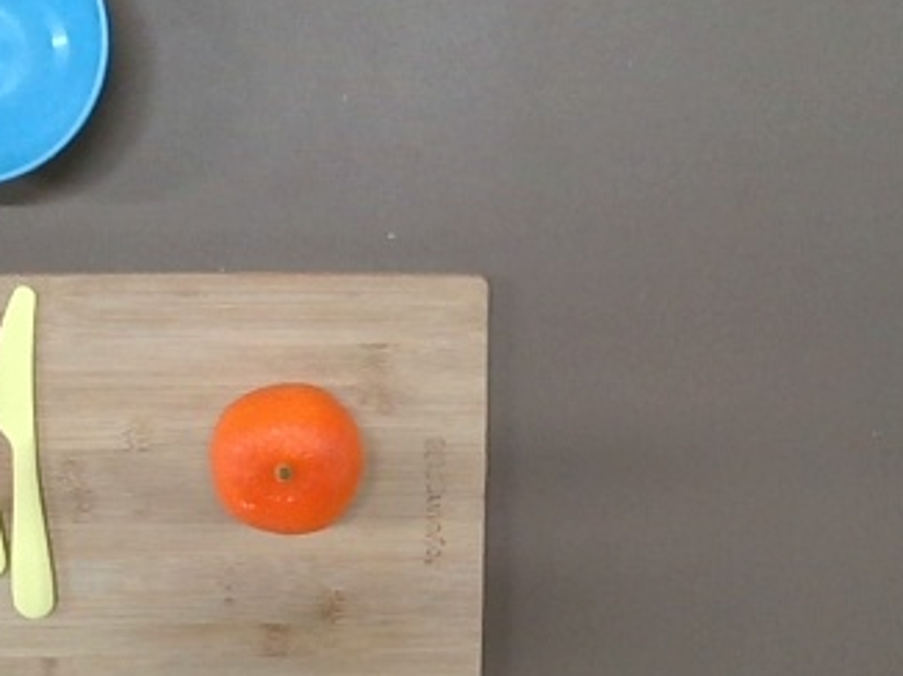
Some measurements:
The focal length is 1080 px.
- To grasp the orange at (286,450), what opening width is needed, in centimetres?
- 7.2 centimetres
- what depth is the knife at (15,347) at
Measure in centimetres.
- 54.2 centimetres
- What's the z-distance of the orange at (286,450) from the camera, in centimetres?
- 49.9 centimetres
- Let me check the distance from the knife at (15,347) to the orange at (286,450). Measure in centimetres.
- 15.5 centimetres
